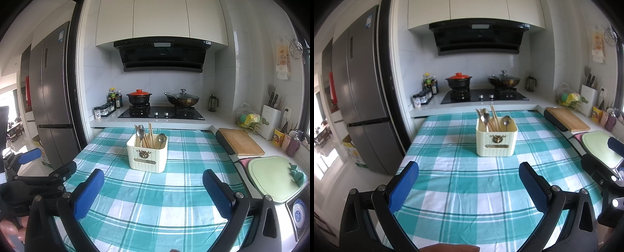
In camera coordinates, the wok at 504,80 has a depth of 93 cm.
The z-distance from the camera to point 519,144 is 54 cm.
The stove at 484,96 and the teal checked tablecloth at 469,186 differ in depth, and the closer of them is the teal checked tablecloth.
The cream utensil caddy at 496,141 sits 44 cm from the camera.
